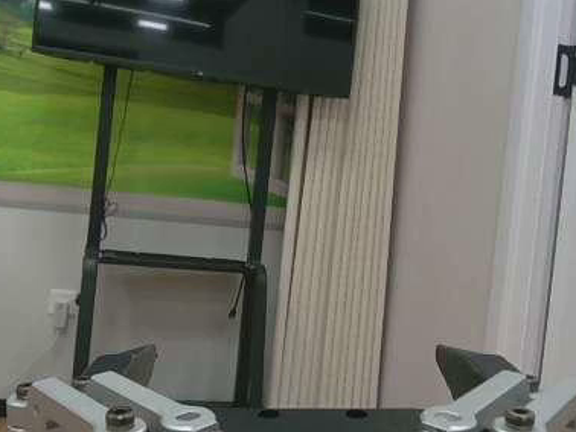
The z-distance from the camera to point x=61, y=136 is 1.91 m.
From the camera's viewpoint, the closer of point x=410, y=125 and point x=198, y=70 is point x=198, y=70.
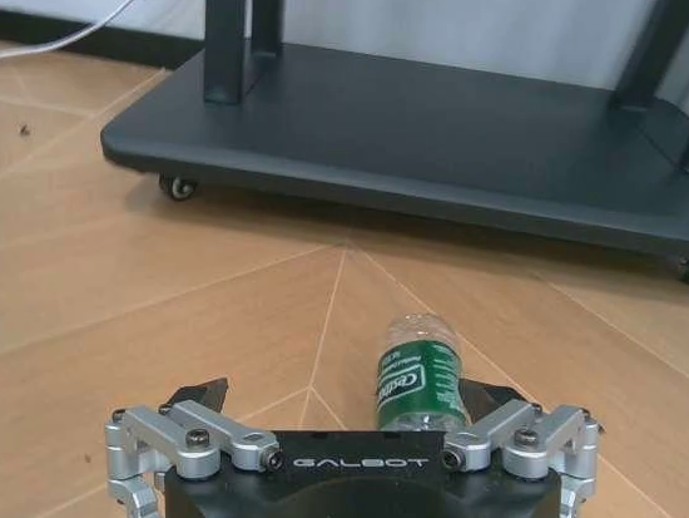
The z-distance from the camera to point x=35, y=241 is 0.44 m.
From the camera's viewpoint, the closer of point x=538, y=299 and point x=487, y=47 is point x=538, y=299.
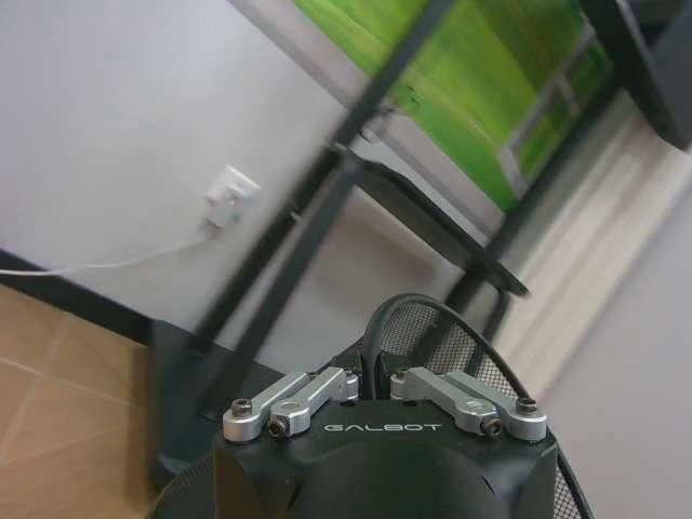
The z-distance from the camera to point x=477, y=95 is 1.07 m.
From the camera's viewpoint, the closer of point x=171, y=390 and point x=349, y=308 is point x=171, y=390.
